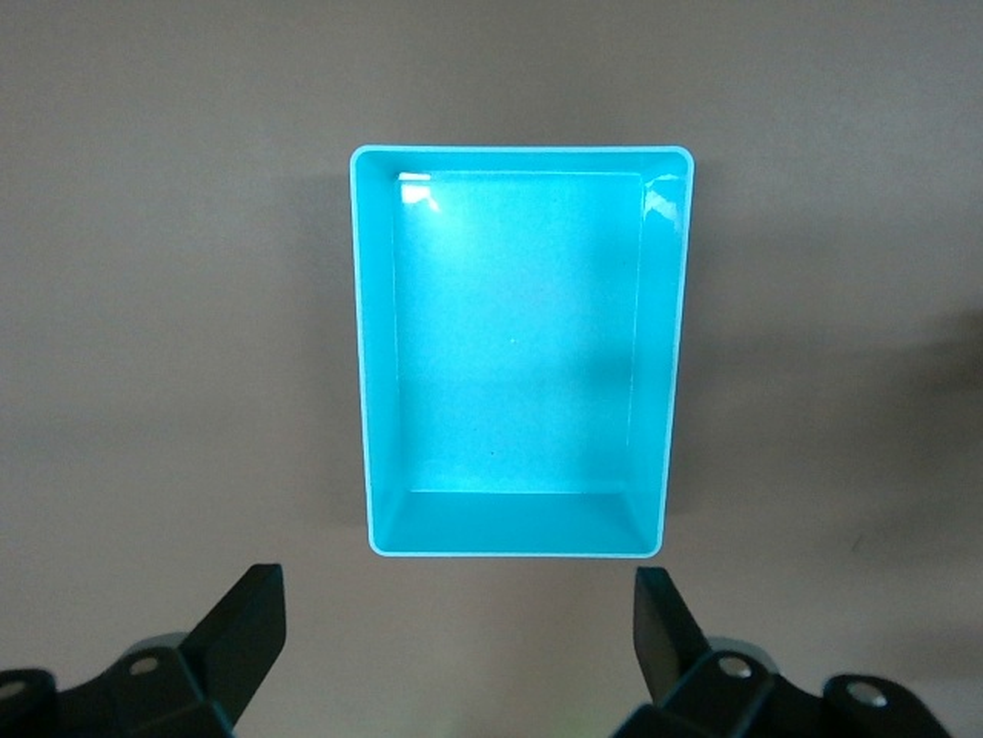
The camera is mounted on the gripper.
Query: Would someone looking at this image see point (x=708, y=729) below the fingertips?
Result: Yes.
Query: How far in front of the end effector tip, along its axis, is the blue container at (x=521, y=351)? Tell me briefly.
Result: Approximately 393 mm.
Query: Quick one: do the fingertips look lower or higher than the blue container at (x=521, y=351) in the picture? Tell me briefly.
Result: The fingertips are lower in the picture.
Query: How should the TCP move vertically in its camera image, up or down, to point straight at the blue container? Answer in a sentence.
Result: Move the hand up.
